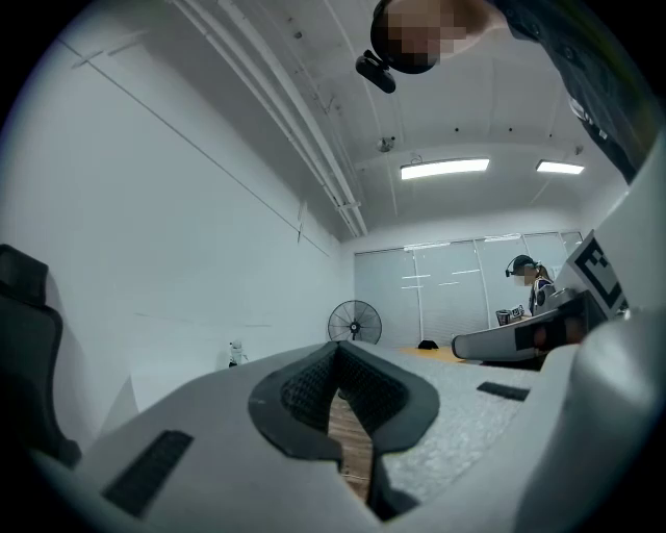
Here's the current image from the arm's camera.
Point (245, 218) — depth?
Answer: Approximately 3.9ft.
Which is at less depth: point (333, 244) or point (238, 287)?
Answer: Point (238, 287).
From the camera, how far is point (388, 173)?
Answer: Approximately 6.3ft.
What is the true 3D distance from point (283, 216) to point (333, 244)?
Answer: Approximately 4.5ft.
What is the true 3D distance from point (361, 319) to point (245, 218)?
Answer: Approximately 6.5ft.
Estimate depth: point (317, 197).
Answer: Approximately 8.2ft.
